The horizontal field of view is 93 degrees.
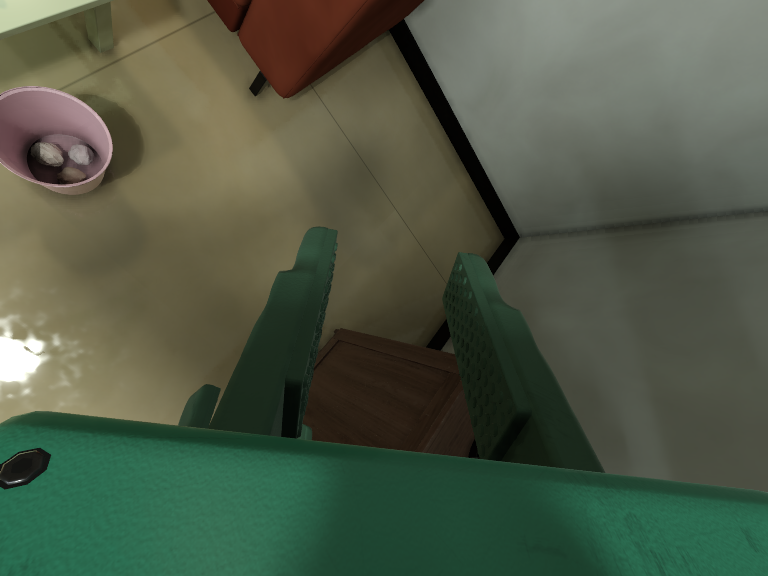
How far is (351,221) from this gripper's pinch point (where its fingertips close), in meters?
1.498

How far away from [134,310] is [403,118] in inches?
54.98

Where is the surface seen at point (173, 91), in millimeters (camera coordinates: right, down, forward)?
(-702, -655, 1214)

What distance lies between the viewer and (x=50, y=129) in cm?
101.5

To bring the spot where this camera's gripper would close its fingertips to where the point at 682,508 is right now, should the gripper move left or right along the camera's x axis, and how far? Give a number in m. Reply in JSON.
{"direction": "right", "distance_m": 0.037}

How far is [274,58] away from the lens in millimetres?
1126

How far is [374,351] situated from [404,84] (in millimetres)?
1317

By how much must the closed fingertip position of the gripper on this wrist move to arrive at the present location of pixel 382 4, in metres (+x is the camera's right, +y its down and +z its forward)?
(-0.007, -0.703, 0.776)

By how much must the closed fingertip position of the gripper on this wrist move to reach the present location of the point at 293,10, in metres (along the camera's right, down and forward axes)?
(-0.239, -0.710, 0.805)

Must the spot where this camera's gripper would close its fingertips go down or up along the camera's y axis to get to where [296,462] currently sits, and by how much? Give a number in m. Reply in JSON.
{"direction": "down", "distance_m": 0.035}

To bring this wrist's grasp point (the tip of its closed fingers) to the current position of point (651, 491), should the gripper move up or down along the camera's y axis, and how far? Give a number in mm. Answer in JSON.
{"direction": "down", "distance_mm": 42}

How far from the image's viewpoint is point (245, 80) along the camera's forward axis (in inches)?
52.91

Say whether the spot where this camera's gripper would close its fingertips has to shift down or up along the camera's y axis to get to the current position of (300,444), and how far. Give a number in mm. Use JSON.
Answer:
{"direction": "down", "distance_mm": 34}

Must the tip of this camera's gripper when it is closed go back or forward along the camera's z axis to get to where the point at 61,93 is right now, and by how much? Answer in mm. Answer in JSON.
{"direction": "forward", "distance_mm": 726}

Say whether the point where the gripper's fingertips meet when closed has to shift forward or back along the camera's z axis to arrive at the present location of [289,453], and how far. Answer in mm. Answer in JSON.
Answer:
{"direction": "back", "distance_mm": 101}

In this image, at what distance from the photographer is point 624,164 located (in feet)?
4.915

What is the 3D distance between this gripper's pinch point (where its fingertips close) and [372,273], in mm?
1535

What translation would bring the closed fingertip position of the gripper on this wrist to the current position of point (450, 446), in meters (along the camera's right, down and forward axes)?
(0.149, 0.376, 0.686)

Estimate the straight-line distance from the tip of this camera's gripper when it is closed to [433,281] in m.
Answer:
1.767

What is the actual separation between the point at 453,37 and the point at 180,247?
1.395m
